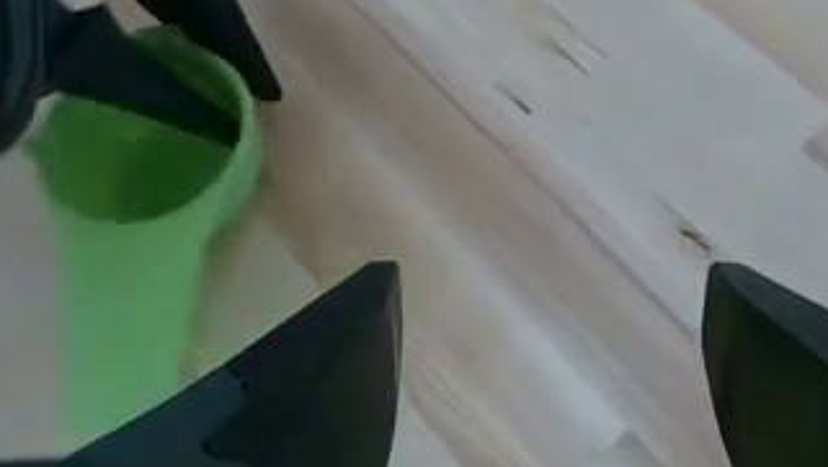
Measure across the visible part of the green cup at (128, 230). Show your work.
True size ≈ 5.8 cm
Endpoints: (58, 241), (239, 215)
Apparent size = √((239 − 58)² + (241 − 215)²) = 183 px
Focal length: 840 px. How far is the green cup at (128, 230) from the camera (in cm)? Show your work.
Depth = focal length × true size / apparent size = 840 × 5.8 / 183 = 26.6 cm
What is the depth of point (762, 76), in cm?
30.5
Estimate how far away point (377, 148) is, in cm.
29.2
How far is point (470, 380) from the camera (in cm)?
25.2
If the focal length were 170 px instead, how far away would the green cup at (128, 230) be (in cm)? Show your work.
Depth = focal length × true size / apparent size = 170 × 5.8 / 183 = 5.4 cm
